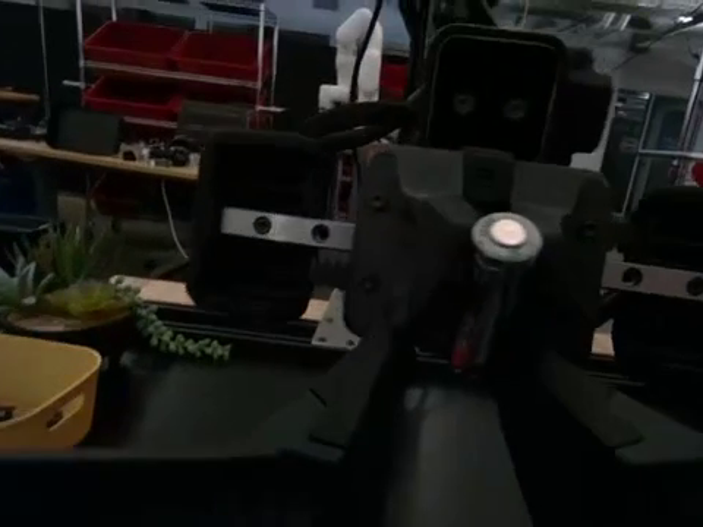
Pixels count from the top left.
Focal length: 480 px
left/right distance from the fingertips to the yellow tray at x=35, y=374
Answer in a sentence.
Answer: Measured left/right from the fingertips, the yellow tray sits 28.4 cm left.
Distance of the yellow tray from the lens? Use a full sentence.
Answer: The distance between the camera and the yellow tray comes out to 35.6 cm.
Gripper-frame vertical error to the yellow tray? Answer in a sentence.
Answer: From the hand camera's perspective, the yellow tray is offset from the gripper centerline by 14.2 cm down.
